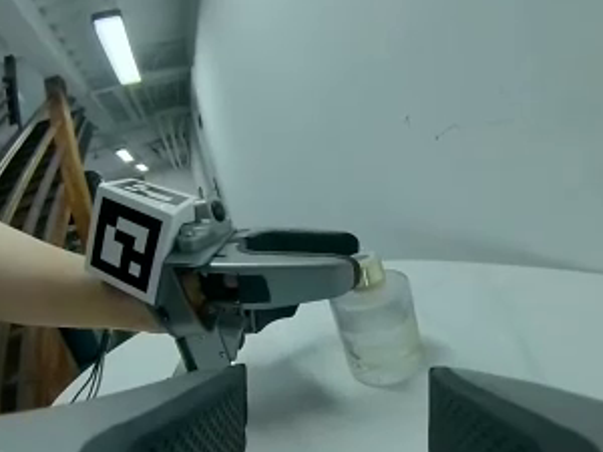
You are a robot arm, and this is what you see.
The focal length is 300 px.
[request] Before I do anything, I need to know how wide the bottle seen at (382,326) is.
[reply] 62 mm
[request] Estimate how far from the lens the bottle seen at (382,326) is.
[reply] 229 mm
